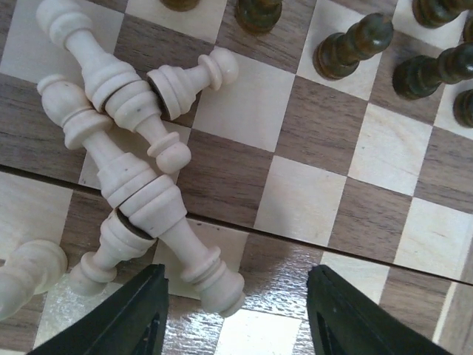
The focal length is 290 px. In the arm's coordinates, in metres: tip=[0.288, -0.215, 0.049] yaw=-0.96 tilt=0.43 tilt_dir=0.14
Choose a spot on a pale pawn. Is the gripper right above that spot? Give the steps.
Pale pawn: pixel (178, 85)
Going straight down, the gripper lands at: (238, 284)
Error right in the image: about -0.017 m
Error up in the image: about 0.062 m
Image right, in the arm's axes = (cos(yaw), sin(yaw)) = (cos(-0.96), sin(-0.96)) = (0.574, -0.819)
Image up, in the arm's axes = (-sin(yaw), cos(yaw)) = (0.819, 0.574)
Move = error right * image right + error up * image up = -0.017 * (0.574, -0.819) + 0.062 * (0.819, 0.574) = (0.041, 0.050) m
New position = tip + move = (0.288, -0.215) + (0.041, 0.050) = (0.329, -0.165) m
Length of the move = sqrt(0.041^2 + 0.050^2) = 0.065 m
Lined up (within 0.02 m)? 0.065 >= 0.02, so no
